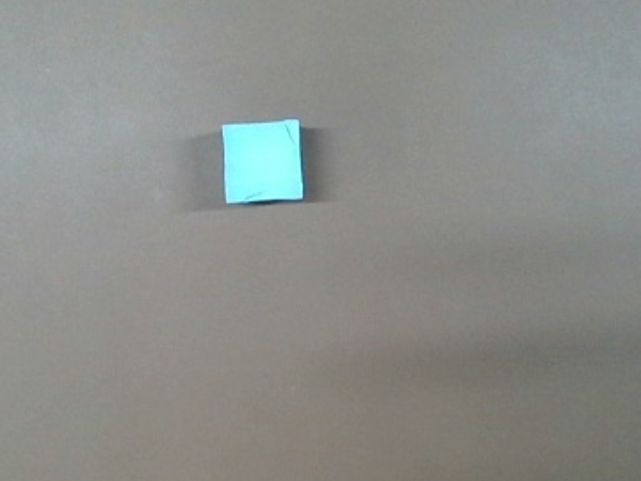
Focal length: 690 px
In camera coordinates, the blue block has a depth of 536 mm.
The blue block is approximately 58 mm in width.
